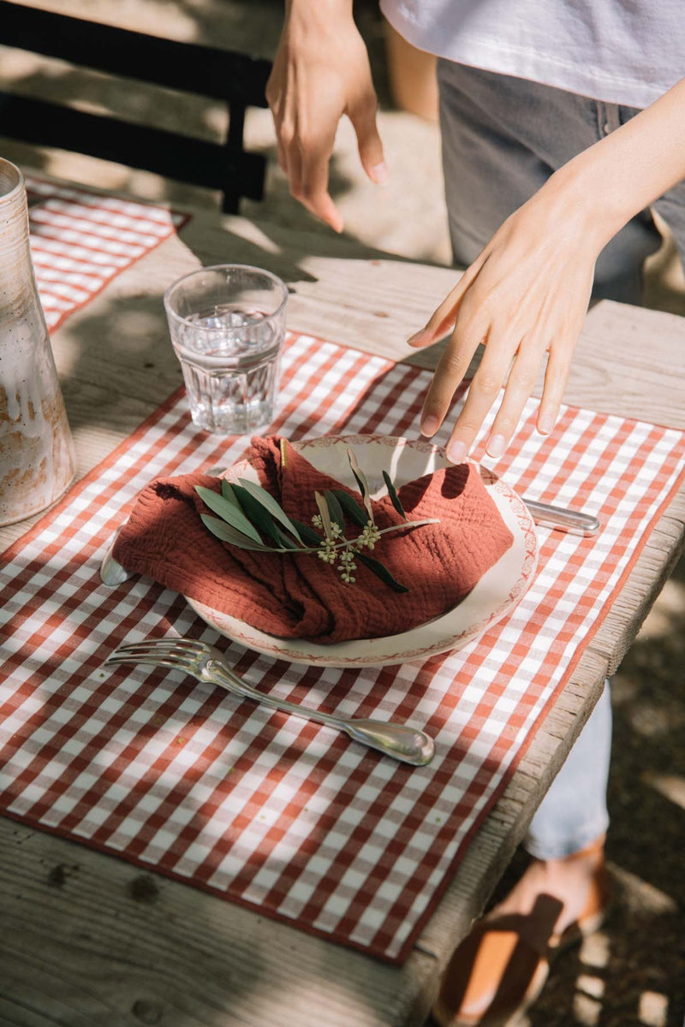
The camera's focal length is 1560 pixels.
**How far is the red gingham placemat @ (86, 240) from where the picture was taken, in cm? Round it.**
around 126 cm

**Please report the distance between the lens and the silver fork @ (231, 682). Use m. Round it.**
around 0.85 m

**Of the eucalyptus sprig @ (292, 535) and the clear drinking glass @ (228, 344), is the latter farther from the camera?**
yes

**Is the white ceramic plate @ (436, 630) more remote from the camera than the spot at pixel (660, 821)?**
no

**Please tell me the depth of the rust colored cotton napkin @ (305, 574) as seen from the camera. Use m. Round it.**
around 0.88 m

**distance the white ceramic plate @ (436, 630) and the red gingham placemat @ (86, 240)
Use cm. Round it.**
around 55 cm

